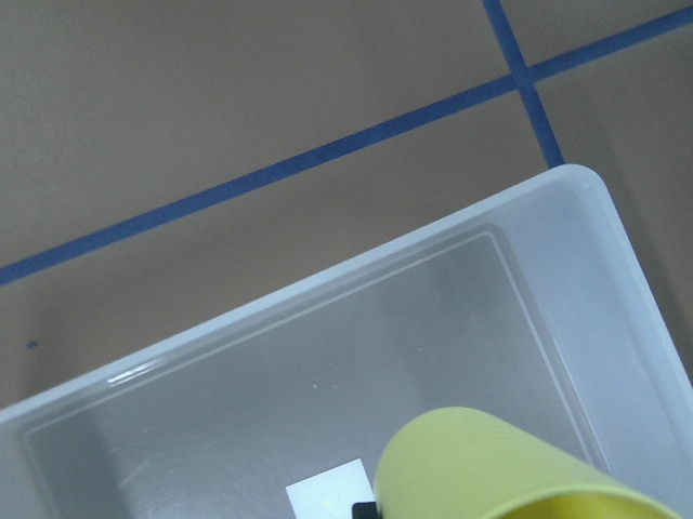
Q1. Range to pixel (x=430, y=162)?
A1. 0.293 m

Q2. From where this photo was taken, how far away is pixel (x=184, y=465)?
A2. 0.288 m

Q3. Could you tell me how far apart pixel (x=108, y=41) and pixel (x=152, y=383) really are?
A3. 0.200 m

